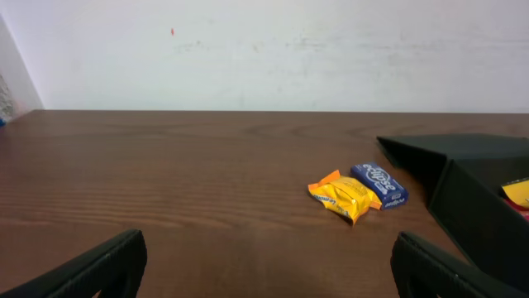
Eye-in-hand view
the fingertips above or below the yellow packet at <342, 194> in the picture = below
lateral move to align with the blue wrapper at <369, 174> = right 14.2 cm
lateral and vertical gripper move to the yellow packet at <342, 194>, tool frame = right 9.4 cm, down 12.3 cm
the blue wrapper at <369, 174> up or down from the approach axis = down
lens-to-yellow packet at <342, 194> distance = 33.2 cm
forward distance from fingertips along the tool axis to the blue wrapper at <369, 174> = 24.5 cm
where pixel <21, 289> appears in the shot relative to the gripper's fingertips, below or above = below
